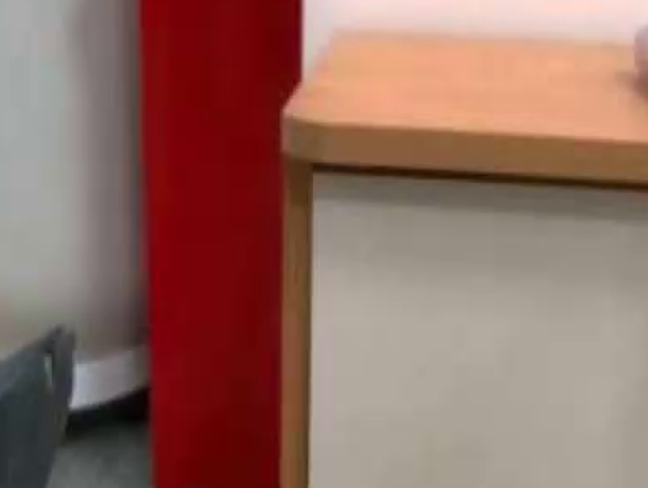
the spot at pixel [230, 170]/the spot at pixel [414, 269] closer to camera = The spot at pixel [414, 269]
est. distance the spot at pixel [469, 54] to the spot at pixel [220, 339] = 42.9 centimeters
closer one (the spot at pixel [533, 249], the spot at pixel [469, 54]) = The spot at pixel [533, 249]
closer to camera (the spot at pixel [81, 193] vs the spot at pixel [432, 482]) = The spot at pixel [432, 482]
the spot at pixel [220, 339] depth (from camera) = 87.7 centimeters
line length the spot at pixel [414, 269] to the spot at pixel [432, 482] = 7.6 centimeters
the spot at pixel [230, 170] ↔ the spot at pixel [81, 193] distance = 22.4 centimeters
